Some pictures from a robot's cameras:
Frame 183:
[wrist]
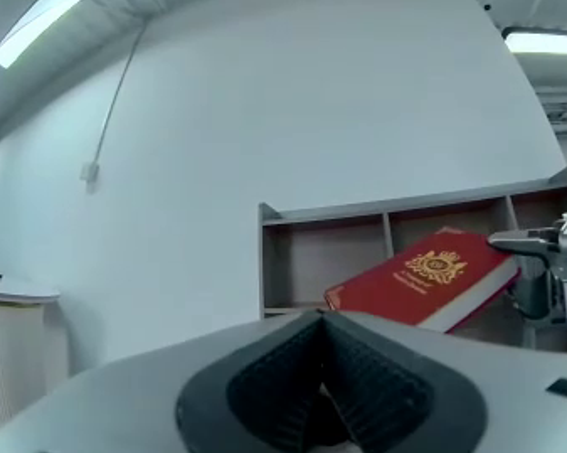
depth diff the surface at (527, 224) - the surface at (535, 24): -53.4 centimeters.
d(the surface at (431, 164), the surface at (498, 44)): 65.5 centimeters.
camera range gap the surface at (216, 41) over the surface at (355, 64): 29.7 centimeters.
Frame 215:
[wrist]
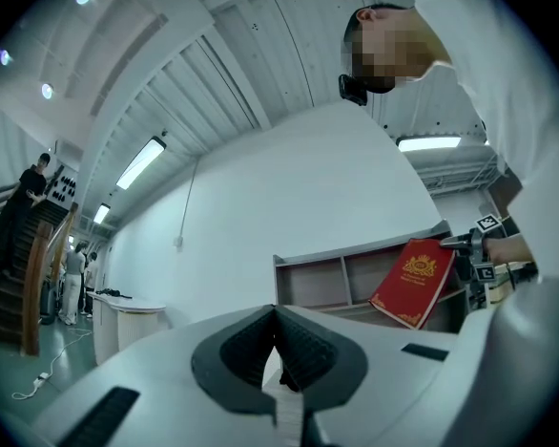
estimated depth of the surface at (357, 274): 64.3 centimeters.
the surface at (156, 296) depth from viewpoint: 110.4 centimeters.
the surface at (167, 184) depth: 195.9 centimeters.
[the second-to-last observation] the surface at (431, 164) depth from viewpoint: 66.7 centimeters.
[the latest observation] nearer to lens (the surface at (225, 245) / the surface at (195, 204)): The surface at (225, 245).
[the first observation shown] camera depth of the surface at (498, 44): 61.9 centimeters.
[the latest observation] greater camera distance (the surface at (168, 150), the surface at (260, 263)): The surface at (168, 150).
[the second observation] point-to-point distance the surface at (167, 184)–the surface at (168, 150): 59.1 centimeters.
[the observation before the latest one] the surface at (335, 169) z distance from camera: 76.9 centimeters.
